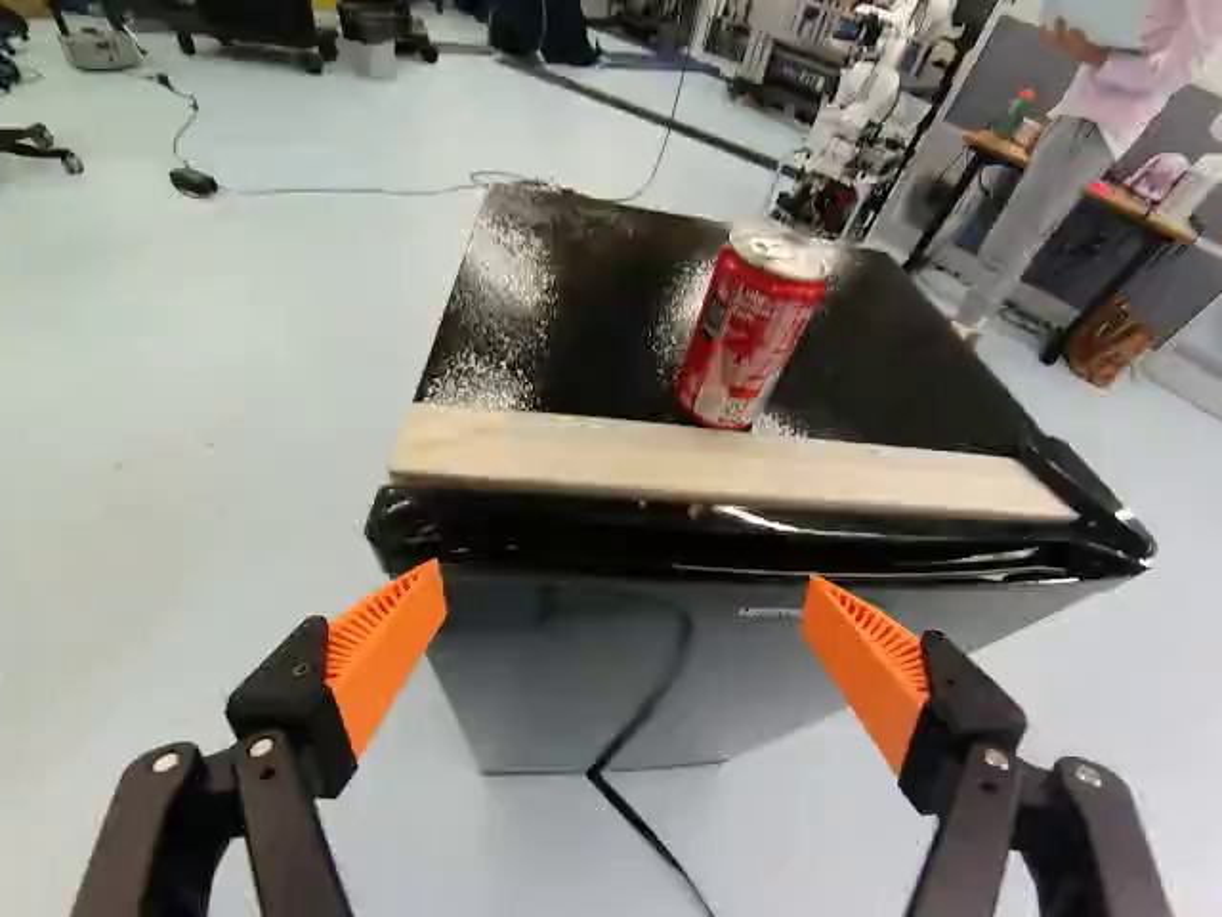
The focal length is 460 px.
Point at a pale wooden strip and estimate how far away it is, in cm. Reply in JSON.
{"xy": [447, 447], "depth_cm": 25.3}
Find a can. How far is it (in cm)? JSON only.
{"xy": [770, 272], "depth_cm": 21.8}
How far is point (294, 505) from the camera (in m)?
1.036
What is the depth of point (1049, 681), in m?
1.158
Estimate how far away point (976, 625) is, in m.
0.343
